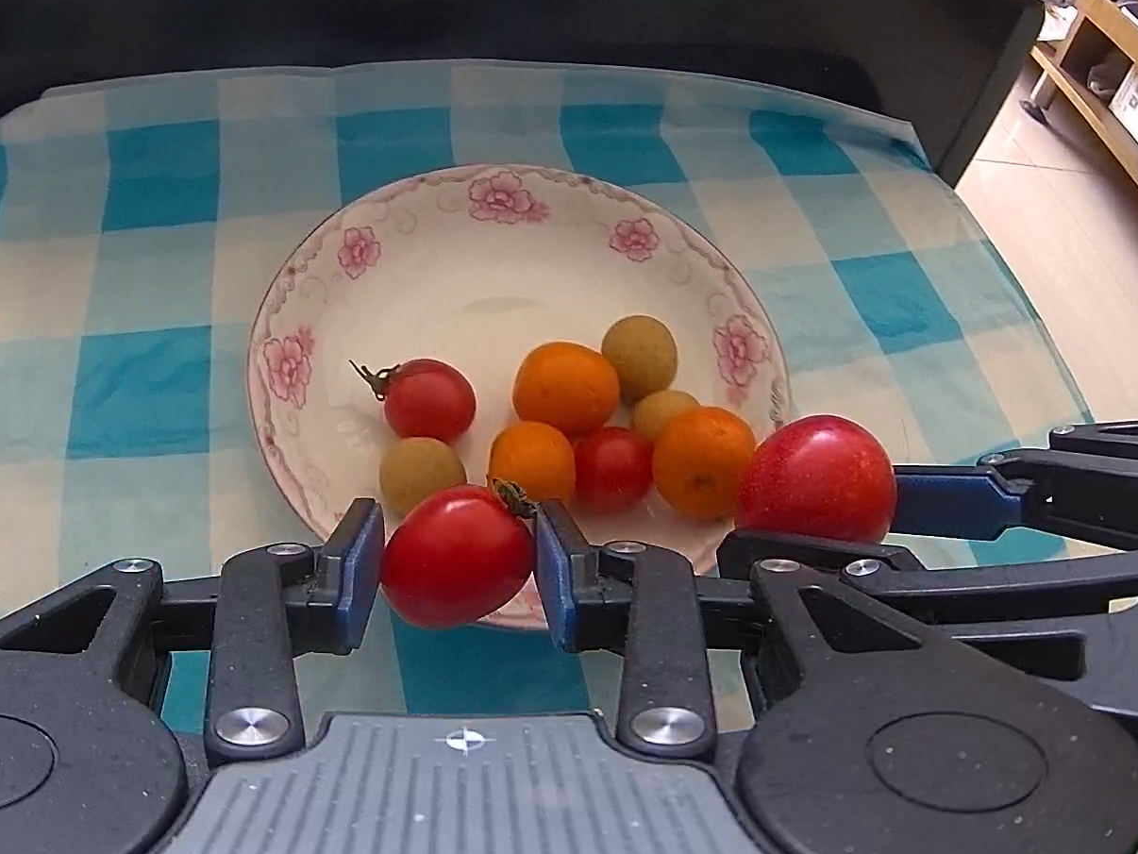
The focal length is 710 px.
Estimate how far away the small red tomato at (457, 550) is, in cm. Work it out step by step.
True size ≈ 2.9 cm
Edge pixels: (456, 487), (460, 625)
Apparent size = √((460 − 456)² + (625 − 487)²) = 138 px
Distance = focal length × true size ÷ apparent size = 710 × 2.9 ÷ 138 = 14.9 cm
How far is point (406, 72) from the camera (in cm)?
31.1
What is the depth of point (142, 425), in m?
0.236
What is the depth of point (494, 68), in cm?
31.6
